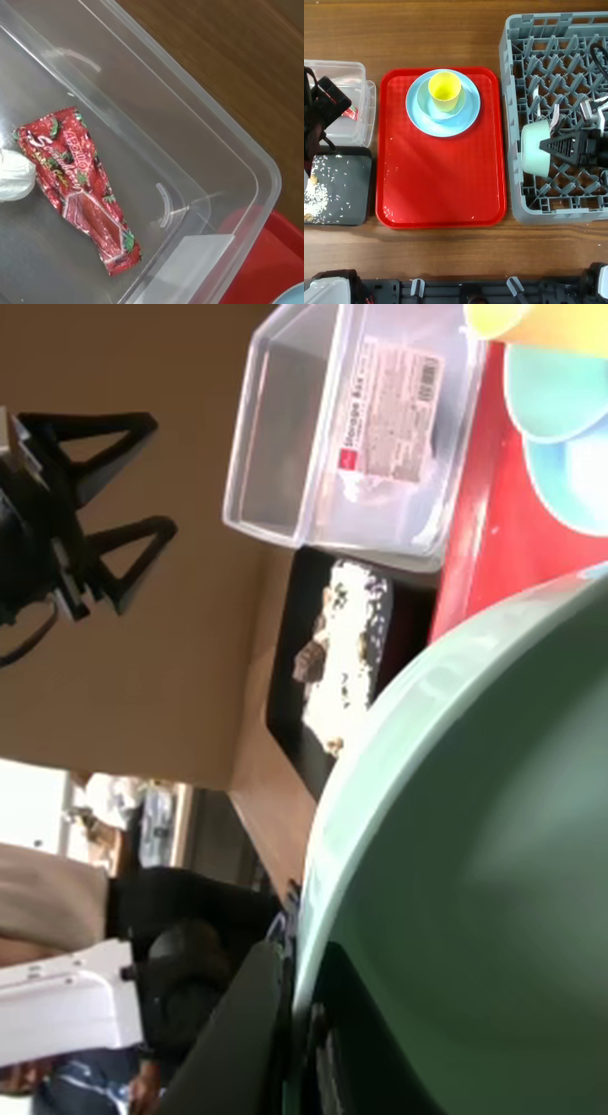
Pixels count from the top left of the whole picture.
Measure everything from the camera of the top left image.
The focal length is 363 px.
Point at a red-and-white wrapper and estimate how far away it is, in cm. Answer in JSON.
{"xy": [82, 188], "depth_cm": 28.3}
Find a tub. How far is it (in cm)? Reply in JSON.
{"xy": [221, 144], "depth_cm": 24.2}
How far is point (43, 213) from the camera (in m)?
0.284
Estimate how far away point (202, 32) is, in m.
0.373
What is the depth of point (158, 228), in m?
0.309
